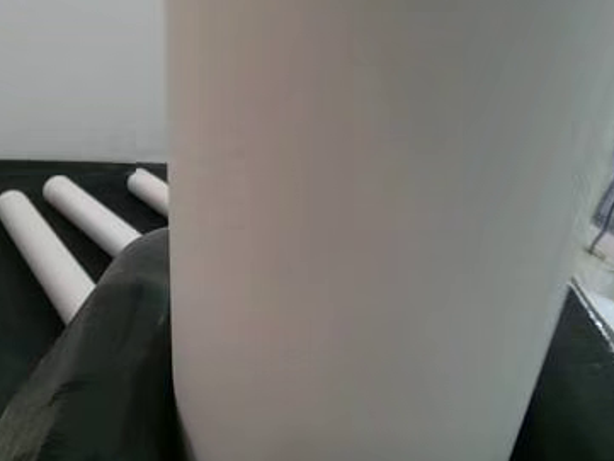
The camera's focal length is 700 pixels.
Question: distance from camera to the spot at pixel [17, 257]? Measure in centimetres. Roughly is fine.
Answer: 47 centimetres

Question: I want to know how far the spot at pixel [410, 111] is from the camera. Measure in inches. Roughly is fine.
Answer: 2 inches

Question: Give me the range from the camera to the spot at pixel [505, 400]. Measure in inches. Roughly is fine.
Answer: 2 inches

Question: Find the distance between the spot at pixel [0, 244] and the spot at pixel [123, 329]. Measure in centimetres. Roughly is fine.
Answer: 46 centimetres

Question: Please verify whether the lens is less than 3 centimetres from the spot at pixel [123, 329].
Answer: No

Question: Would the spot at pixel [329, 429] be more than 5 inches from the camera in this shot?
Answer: No

